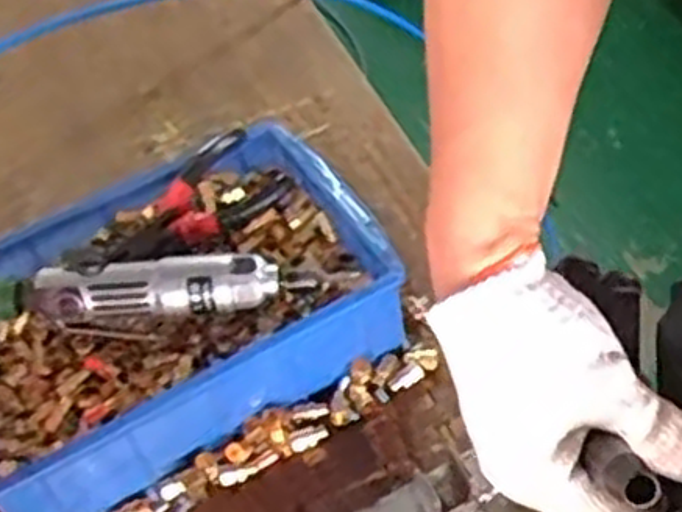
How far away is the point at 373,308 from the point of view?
66.6 cm

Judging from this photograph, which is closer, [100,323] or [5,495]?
[5,495]

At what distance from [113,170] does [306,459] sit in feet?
1.185

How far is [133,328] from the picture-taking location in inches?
27.59

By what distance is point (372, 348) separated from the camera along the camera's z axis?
27.53 inches

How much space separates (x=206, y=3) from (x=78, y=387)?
0.491m

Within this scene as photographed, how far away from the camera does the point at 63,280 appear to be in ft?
2.230

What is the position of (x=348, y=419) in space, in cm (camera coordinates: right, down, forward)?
(0.6, 10.9, 68.9)

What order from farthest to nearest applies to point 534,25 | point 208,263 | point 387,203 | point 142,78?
point 142,78 → point 387,203 → point 208,263 → point 534,25

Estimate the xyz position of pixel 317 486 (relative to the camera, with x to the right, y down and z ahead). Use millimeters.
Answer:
(-14, 148, 665)

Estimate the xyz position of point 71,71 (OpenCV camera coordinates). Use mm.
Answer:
(-257, -179, 1013)

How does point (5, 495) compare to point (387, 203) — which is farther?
point (387, 203)

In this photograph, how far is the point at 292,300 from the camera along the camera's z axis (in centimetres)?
68.7

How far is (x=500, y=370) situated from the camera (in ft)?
1.405

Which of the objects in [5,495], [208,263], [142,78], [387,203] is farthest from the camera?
[142,78]

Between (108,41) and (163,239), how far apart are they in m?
0.379

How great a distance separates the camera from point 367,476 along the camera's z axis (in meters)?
0.667

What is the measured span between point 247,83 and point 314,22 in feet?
0.358

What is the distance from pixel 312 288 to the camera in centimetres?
68.3

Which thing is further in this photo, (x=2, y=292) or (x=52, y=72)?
(x=52, y=72)

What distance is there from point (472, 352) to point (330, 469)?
0.262 metres

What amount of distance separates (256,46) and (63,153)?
8.17 inches

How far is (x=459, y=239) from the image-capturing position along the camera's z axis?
0.437 metres
